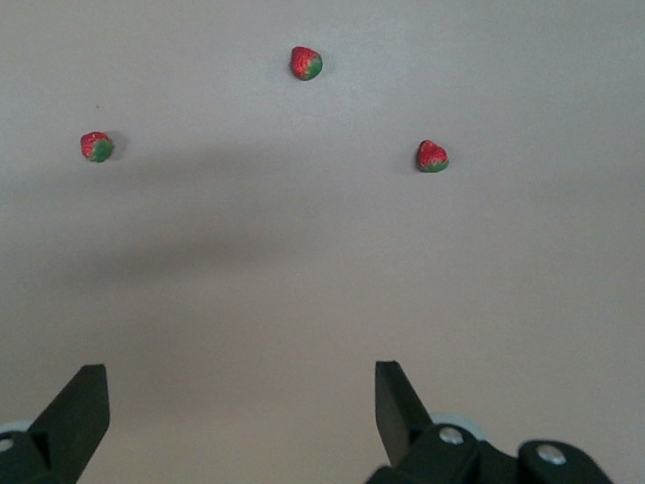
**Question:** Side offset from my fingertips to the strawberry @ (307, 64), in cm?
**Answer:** right by 5.1 cm

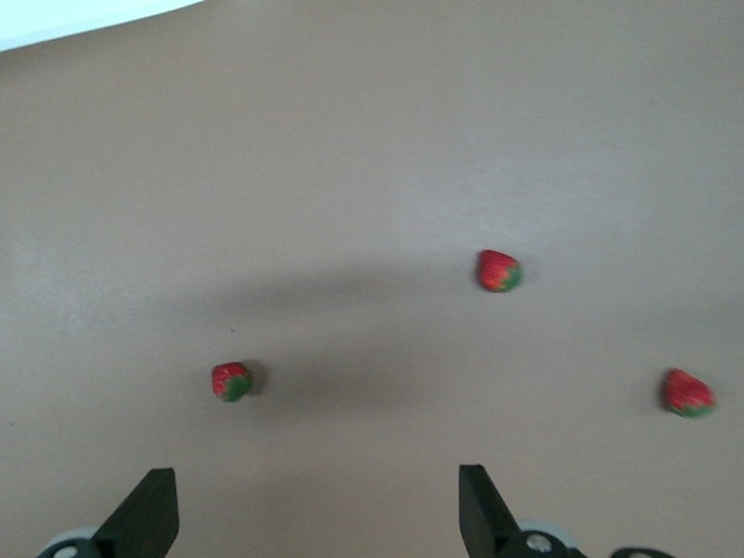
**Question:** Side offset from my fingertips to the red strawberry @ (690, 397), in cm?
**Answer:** right by 27.5 cm

